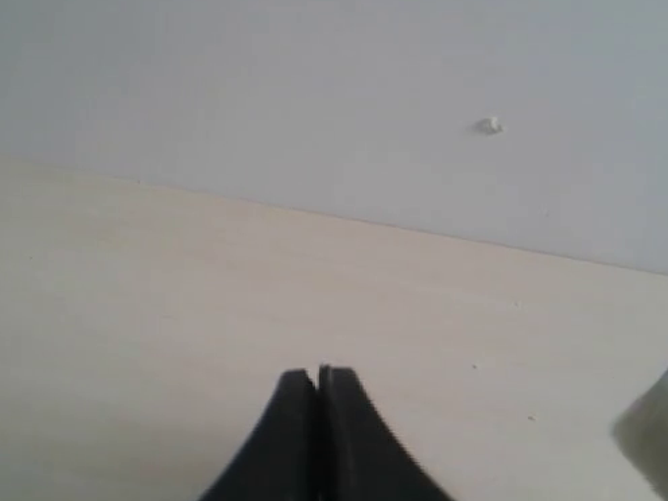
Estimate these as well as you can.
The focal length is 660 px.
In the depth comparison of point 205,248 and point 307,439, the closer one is point 307,439.
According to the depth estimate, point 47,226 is 0.578 m from the camera.
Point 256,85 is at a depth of 0.622 m.
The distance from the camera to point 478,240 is 0.705 m.
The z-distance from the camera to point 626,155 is 0.649 m.
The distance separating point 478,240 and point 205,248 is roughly 0.291 m.
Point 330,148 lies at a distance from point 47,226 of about 0.272 m.
